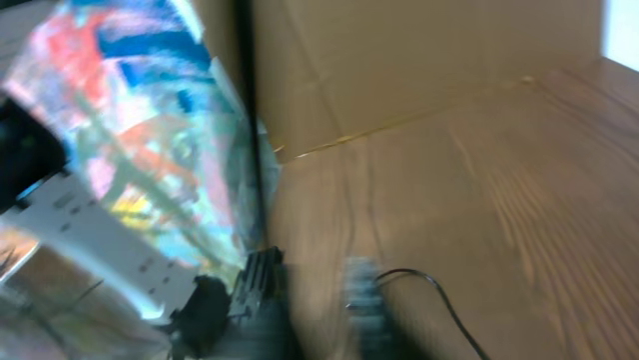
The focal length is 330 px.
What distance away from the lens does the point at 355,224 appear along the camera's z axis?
620 mm

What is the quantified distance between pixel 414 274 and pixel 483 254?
0.101m

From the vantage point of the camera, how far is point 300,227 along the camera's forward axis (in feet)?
2.245

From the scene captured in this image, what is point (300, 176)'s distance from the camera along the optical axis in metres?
0.850

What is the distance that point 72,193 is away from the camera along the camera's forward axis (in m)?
0.342

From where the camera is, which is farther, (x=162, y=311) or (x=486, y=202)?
(x=486, y=202)

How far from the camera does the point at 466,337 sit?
0.385 m

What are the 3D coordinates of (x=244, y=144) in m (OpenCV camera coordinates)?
(-0.211, -0.098, 0.945)

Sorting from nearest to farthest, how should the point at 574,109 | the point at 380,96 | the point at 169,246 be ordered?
the point at 574,109
the point at 380,96
the point at 169,246

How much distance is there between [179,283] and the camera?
15.92 inches

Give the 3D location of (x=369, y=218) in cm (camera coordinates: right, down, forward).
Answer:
(10.1, 7.6, 61.7)

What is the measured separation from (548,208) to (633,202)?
9.2 cm

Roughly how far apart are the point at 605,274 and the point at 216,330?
1.584 feet

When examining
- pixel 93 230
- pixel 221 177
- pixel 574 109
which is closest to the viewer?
pixel 93 230

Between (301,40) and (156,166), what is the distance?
62.0 cm

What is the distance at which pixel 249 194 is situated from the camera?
1051 millimetres

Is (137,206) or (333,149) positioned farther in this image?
(137,206)

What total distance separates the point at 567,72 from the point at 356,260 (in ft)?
2.088

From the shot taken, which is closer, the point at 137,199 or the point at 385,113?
the point at 385,113

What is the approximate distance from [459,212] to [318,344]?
1.004 feet

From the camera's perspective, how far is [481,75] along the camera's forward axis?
757 mm

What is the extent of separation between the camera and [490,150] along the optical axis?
0.622 meters

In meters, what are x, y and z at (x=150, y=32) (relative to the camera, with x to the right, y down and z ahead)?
(-0.408, -0.358, 0.789)
